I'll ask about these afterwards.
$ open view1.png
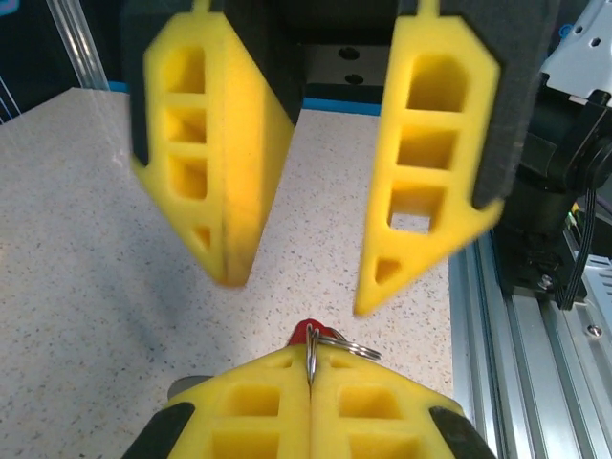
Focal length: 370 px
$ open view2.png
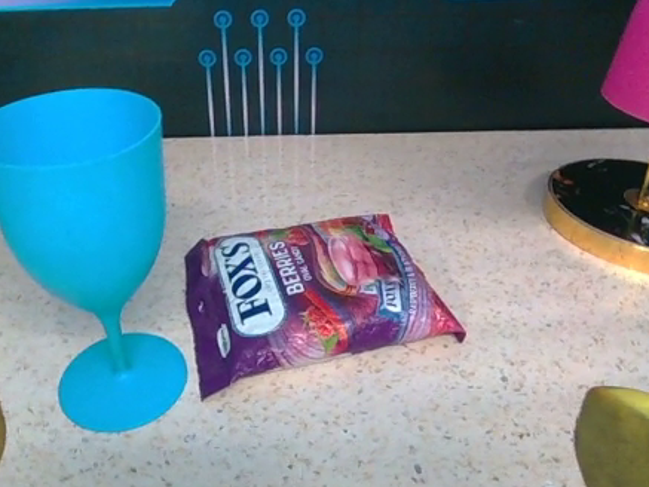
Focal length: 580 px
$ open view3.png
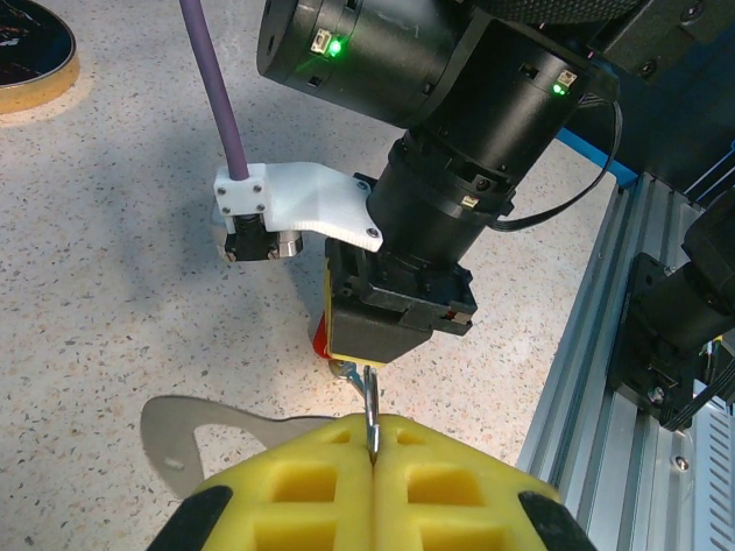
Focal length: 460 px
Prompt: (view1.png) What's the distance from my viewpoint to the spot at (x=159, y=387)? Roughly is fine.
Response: 0.27 m

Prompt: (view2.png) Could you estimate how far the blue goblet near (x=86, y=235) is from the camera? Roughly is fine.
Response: 0.24 m

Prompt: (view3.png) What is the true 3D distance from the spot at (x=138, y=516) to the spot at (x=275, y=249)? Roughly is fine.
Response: 0.14 m

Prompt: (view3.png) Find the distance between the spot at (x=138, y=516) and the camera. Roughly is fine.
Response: 0.21 m

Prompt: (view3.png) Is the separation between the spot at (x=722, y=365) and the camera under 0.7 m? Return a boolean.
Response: true

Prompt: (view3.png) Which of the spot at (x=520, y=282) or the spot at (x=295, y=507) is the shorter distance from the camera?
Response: the spot at (x=295, y=507)

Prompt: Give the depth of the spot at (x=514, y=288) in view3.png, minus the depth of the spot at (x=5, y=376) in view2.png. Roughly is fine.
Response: 0.06 m

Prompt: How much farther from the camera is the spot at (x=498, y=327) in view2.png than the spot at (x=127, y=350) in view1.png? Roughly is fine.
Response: 0.09 m

